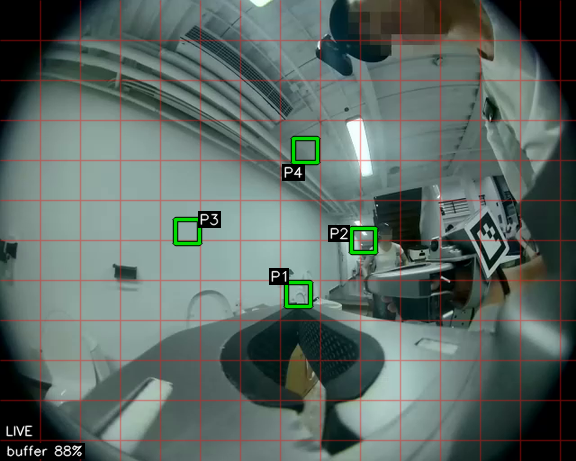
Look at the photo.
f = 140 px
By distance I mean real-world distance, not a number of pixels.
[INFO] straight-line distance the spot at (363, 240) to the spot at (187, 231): 569 cm
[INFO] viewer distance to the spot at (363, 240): 515 cm
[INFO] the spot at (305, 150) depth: 198 cm
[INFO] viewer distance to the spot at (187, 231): 102 cm
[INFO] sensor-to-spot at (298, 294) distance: 166 cm
